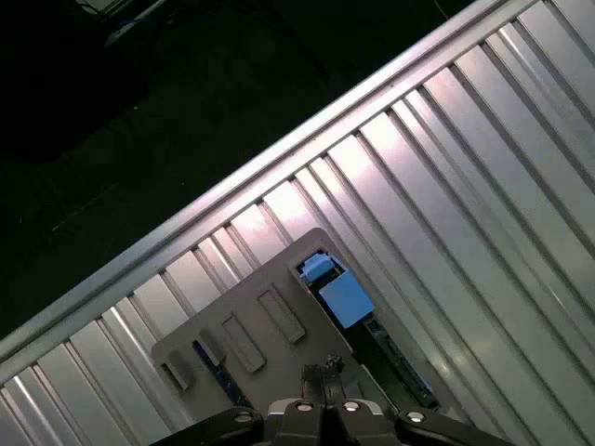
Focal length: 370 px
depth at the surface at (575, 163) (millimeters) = 361
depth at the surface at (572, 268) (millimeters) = 358
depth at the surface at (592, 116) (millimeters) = 361
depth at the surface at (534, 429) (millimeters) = 333
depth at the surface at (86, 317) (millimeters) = 367
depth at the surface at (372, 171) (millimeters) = 366
